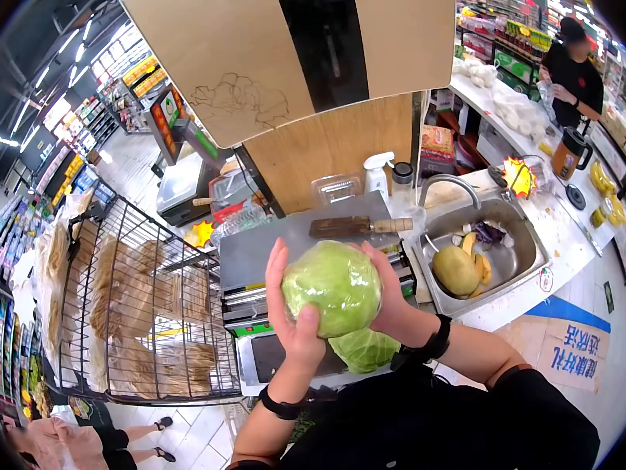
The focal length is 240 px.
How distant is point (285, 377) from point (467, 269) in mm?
699

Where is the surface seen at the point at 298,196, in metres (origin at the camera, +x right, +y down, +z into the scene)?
(-0.049, -0.127, 0.793)

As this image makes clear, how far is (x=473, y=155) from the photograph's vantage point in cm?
156.3

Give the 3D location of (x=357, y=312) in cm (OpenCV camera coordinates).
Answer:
(4.7, 8.2, 24.1)

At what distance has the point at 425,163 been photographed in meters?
1.447

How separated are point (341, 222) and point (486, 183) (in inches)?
28.33

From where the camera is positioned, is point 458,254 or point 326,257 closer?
point 326,257

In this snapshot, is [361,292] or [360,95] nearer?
[361,292]

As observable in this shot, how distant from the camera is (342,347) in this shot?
41.7 cm

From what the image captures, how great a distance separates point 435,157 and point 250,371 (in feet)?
5.044

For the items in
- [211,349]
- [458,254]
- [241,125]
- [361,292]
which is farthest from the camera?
[211,349]

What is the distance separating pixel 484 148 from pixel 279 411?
1.776 meters

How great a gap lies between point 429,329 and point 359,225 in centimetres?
35.5

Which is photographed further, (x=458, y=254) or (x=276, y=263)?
(x=458, y=254)

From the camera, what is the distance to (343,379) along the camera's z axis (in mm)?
583

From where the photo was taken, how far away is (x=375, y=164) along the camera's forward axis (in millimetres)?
656

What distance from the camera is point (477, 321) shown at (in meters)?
0.576

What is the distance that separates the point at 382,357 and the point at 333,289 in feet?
0.870

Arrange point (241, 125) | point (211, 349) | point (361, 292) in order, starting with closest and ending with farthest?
point (361, 292) → point (241, 125) → point (211, 349)

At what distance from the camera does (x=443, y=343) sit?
0.282 m

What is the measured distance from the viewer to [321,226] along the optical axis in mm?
631

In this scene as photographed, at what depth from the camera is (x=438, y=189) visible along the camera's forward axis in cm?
84.0

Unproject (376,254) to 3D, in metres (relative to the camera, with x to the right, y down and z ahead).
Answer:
(0.077, 0.023, 0.282)
